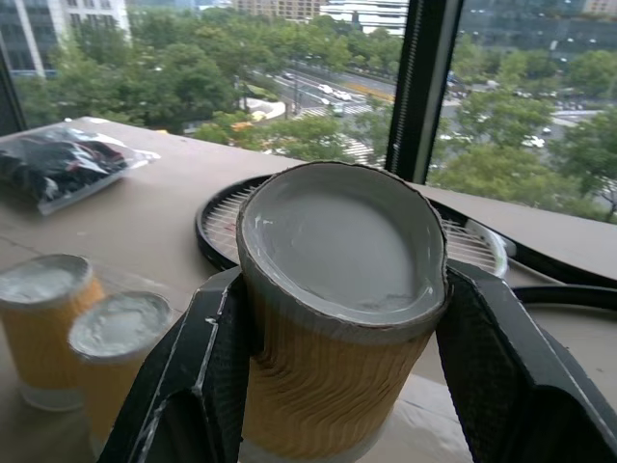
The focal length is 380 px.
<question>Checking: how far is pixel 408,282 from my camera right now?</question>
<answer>0.087 m or so.</answer>
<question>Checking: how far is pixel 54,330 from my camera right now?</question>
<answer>0.208 m or so.</answer>
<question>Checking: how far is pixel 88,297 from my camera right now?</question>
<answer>0.216 m or so.</answer>
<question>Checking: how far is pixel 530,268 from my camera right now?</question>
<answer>0.352 m or so.</answer>
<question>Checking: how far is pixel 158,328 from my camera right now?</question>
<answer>0.191 m or so.</answer>
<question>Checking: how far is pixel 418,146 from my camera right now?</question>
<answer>0.826 m or so.</answer>
